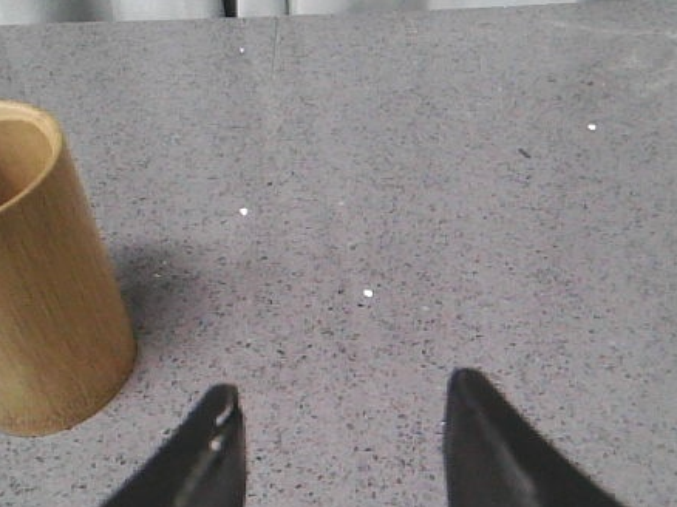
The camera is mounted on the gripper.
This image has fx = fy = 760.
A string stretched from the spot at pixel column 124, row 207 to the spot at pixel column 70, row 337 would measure 15 cm.
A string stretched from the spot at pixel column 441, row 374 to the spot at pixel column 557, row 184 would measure 16 cm.
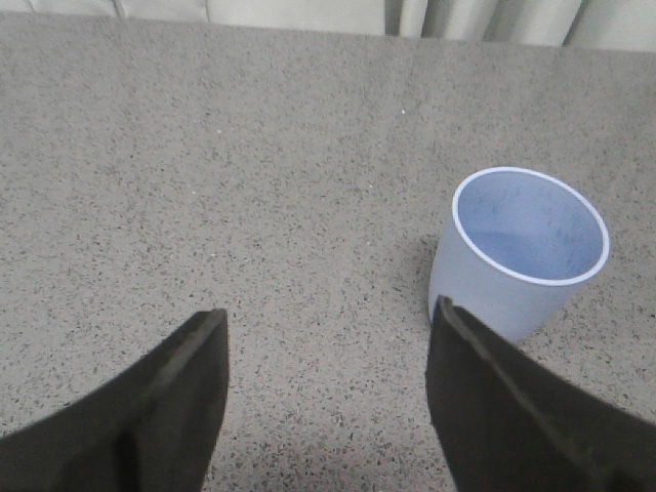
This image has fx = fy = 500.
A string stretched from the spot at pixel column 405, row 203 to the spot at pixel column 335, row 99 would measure 14 cm.
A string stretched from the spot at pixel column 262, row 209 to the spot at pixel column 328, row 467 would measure 19 cm.
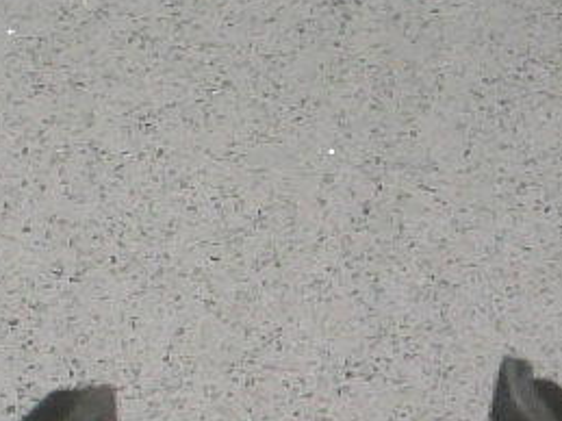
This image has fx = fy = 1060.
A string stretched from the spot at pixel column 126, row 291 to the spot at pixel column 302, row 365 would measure 6 cm.
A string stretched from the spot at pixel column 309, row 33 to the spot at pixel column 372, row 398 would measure 16 cm.
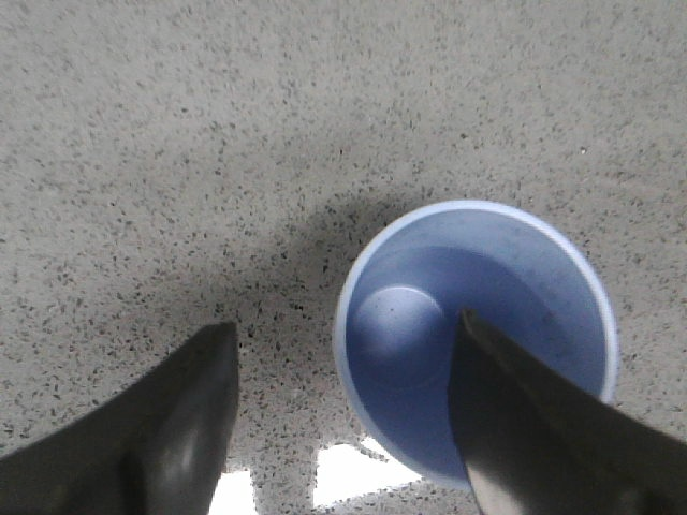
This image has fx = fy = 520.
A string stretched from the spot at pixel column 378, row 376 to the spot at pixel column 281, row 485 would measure 6 cm.
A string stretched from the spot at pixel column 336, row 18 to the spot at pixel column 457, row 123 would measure 9 cm.
